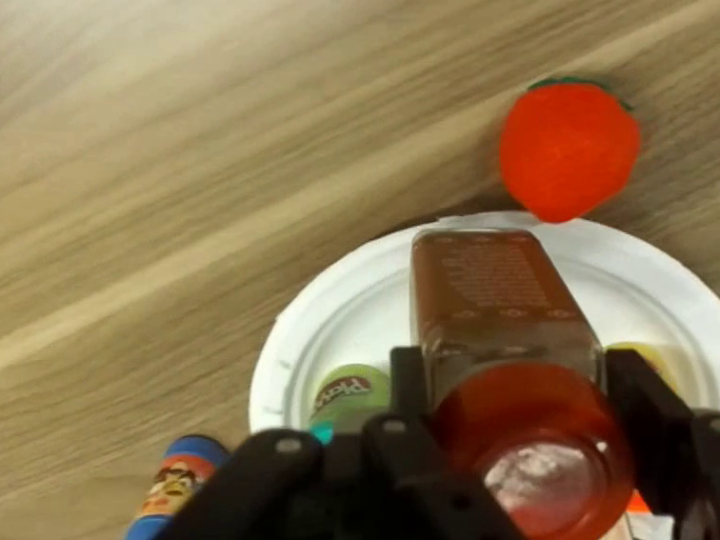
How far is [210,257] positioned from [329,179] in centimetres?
6.2

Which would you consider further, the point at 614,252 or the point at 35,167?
the point at 35,167

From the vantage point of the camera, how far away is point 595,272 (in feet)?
0.876

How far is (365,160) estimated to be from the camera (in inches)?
10.62

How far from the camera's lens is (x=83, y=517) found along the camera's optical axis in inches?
14.87

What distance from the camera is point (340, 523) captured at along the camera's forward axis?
4.56 inches

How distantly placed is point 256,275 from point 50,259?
88 mm

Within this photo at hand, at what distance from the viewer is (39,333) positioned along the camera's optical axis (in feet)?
1.060

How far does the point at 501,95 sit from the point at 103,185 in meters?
0.160

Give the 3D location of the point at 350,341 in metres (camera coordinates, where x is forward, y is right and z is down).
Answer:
(0.306, -0.004, 0.031)

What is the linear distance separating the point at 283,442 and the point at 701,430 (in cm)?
7.4

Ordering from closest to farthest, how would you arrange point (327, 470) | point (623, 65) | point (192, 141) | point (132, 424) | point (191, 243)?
point (327, 470), point (623, 65), point (192, 141), point (191, 243), point (132, 424)

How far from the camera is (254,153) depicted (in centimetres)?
27.3

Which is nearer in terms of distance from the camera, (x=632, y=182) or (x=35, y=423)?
(x=632, y=182)

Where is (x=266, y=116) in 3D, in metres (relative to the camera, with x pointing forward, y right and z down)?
(0.266, -0.035, -0.057)

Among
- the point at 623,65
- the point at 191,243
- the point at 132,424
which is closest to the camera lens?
the point at 623,65

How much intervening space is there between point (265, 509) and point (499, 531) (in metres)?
0.034

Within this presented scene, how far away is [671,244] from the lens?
10.78 inches

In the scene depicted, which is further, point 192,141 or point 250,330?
point 250,330

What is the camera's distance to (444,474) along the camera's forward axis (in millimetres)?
103

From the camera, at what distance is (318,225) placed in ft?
0.933

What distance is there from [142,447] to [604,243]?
241 millimetres

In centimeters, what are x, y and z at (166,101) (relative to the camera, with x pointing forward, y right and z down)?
(26.7, -7.2, -6.3)
